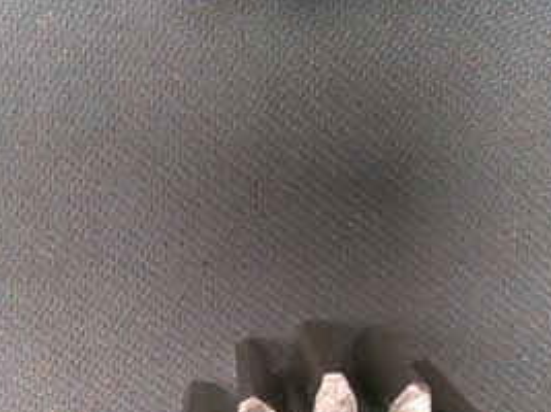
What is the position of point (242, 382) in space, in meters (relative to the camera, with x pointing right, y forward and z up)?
(-0.004, 0.097, -0.021)

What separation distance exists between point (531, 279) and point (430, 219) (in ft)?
0.052

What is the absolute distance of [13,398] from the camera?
3.89 inches

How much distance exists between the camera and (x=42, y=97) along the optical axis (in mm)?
97

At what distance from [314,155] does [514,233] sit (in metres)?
0.028

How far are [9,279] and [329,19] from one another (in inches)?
1.94

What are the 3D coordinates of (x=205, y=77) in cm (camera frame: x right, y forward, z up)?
(-0.8, 9.8, 1.5)

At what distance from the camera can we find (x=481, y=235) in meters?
0.102

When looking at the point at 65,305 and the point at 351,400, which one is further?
the point at 65,305

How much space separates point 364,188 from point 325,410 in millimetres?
33

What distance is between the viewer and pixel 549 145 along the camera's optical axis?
0.335ft

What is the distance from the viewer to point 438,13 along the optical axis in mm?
100

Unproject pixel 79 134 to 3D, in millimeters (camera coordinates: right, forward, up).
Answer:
(-23, 97, 8)

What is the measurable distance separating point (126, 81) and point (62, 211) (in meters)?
0.017

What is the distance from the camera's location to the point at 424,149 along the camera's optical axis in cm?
10.1

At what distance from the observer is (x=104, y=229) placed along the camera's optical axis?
98 mm

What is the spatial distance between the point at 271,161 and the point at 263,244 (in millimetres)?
10

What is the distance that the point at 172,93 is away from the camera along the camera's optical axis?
0.321 ft

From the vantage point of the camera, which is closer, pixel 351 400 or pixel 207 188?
pixel 351 400

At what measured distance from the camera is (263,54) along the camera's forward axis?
99mm

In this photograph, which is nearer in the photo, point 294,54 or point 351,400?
point 351,400
